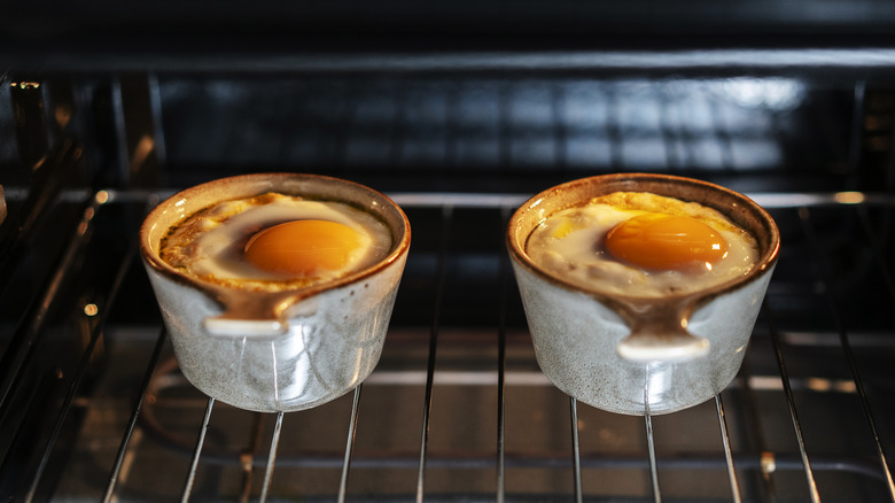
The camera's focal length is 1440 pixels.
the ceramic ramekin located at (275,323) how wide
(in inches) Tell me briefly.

Edge to edge, the ceramic ramekin located at (275,323) spans 3.1 inches.

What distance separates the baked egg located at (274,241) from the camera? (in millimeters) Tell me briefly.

The camera sees the baked egg located at (274,241) at a depth of 501 millimeters.

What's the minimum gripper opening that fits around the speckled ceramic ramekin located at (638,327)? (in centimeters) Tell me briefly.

The estimated width of the speckled ceramic ramekin located at (638,327) is 8.0 centimeters.

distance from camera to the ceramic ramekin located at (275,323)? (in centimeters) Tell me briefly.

From the lens, the ceramic ramekin located at (275,323) is about 45.1 centimeters away.

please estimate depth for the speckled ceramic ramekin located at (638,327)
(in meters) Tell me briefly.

The speckled ceramic ramekin located at (638,327) lies at roughly 0.444 meters from the camera.

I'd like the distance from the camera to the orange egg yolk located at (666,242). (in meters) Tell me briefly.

The distance between the lens and the orange egg yolk located at (666,242) is 0.496 meters.

